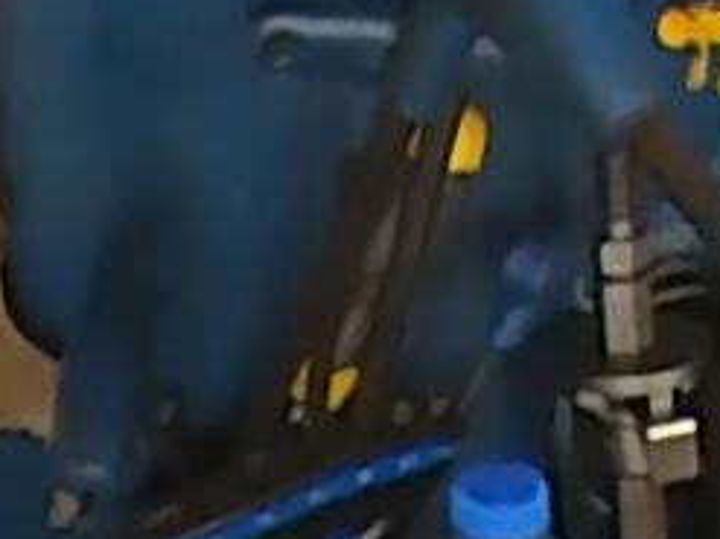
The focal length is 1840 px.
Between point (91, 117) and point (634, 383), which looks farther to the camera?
point (634, 383)

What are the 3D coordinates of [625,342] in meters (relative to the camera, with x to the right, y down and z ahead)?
(0.102, 0.028, 0.724)

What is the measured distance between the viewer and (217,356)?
639 mm

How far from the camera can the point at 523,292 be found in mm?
676

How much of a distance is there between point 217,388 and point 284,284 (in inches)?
1.72

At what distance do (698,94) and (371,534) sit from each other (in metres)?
0.247

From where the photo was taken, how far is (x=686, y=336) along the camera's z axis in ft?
2.395

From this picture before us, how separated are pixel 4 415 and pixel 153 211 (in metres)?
0.085

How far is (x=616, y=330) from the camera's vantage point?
2.365 ft

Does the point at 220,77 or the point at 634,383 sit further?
the point at 634,383

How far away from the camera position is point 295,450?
0.631 metres

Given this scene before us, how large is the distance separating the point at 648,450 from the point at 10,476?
0.252 m

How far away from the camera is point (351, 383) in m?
0.620

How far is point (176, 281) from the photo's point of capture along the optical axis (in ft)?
2.091

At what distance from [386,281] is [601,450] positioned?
0.195 metres

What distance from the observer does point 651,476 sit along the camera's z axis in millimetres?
719

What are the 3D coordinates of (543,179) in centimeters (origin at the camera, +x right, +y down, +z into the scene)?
(6.7, -3.3, 67.6)

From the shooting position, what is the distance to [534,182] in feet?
2.223

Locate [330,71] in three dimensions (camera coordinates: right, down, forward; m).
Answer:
(-0.008, -0.056, 0.517)

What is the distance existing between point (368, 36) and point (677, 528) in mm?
324

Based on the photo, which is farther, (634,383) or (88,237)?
(634,383)
